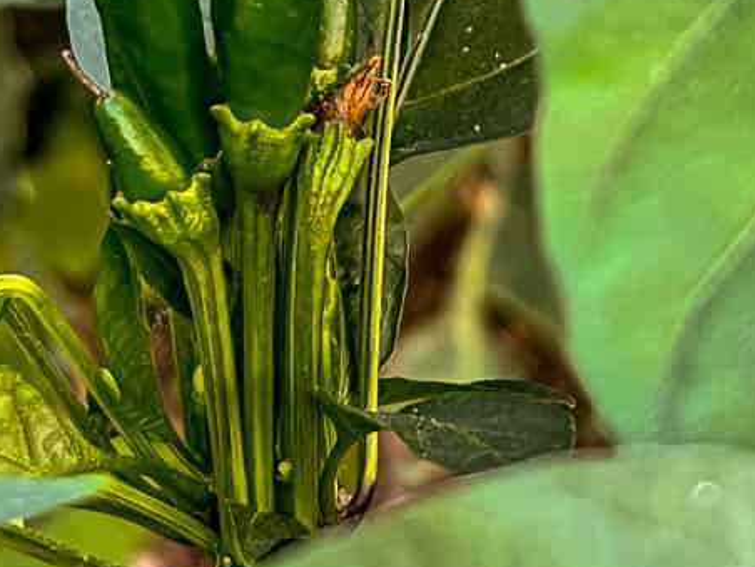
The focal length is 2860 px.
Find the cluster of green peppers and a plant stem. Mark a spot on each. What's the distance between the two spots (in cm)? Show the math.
Cluster of green peppers: at (224, 112), depth ≈ 23.4 cm
Plant stem: at (314, 308), depth ≈ 24.2 cm
Gap across the image ≈ 1.9 cm
Depth gap = 24.2 - 23.4 = 0.8 cm
Distance = sqrt(gap across the image^2 + depth gap^2) = sqrt(1.9^2 + 0.8^2) = 2.1 cm
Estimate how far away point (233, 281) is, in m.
0.245
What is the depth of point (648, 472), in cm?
19.2
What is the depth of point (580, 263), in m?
0.200
